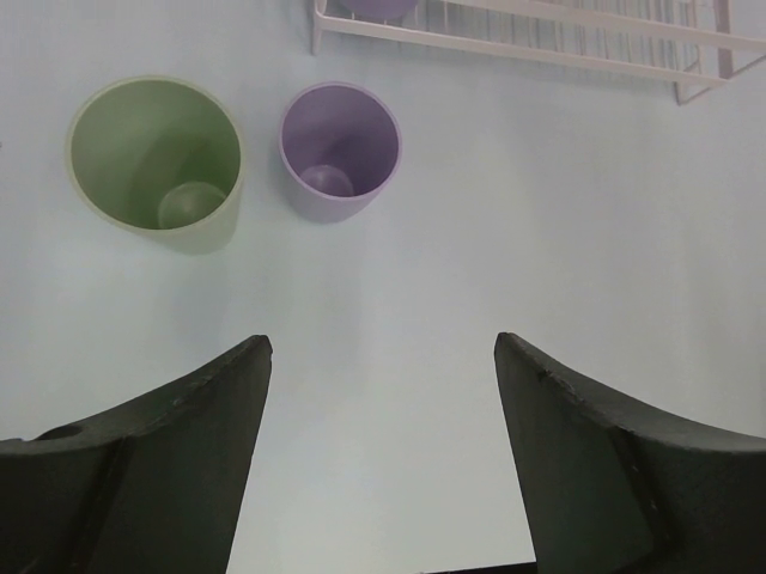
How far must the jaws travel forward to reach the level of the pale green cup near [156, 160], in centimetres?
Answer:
around 18.8 centimetres
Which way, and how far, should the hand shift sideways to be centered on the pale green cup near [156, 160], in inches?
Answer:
6.1 inches left
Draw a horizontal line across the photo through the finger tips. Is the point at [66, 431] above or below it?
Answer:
below
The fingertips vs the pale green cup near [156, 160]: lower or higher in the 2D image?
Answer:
lower
